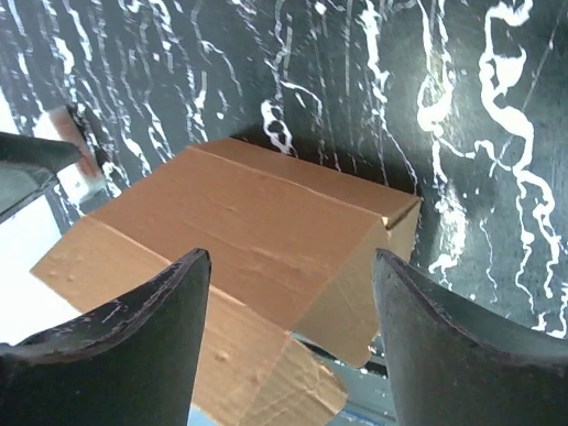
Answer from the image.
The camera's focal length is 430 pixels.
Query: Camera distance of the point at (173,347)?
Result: Depth: 0.106 metres.
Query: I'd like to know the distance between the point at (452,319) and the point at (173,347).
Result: Close to 0.065 metres.
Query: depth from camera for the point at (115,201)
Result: Depth: 0.301 metres.
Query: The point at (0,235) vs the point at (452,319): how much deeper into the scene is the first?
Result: by 0.621 metres
